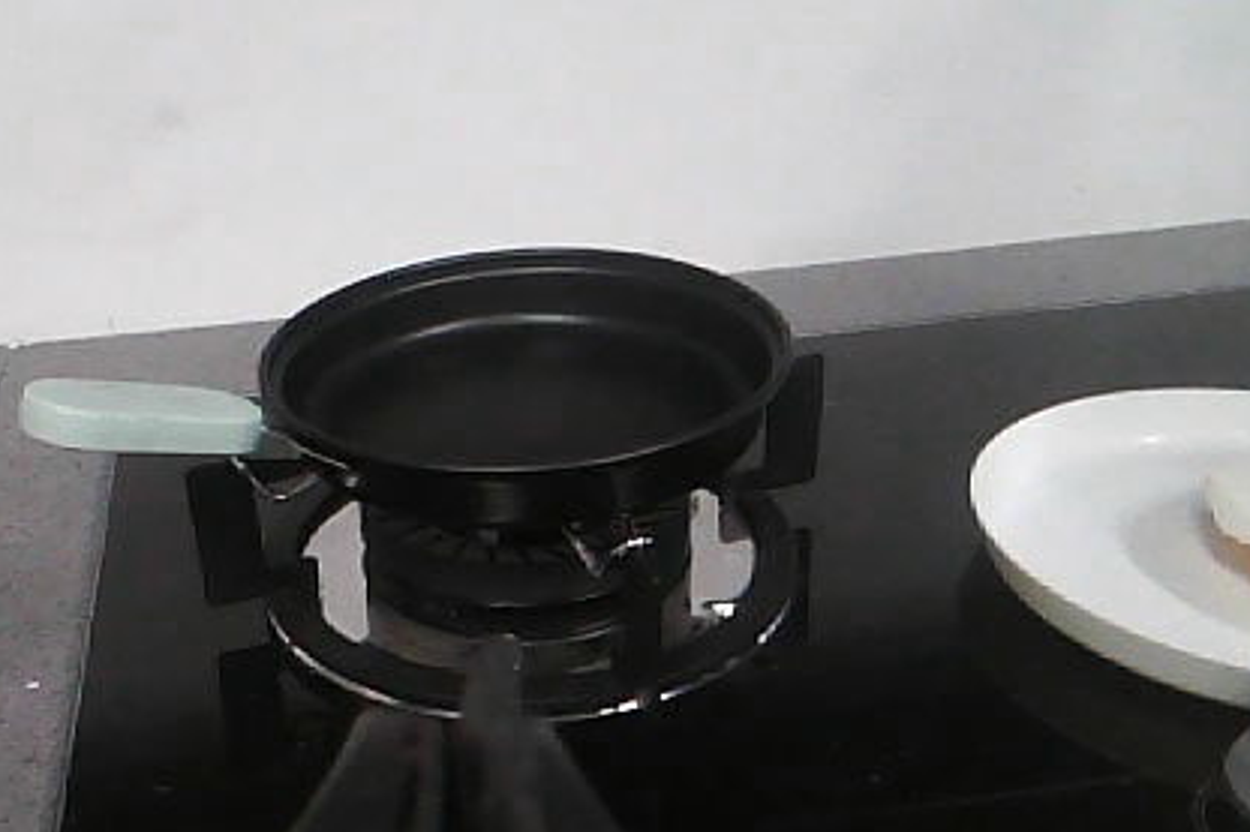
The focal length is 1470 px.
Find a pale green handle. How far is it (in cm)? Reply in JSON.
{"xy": [121, 416], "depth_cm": 37.1}
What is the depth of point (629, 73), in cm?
70.8
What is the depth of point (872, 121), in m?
0.738
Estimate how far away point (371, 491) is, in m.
0.415
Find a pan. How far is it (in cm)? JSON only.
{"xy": [509, 385], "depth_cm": 51.1}
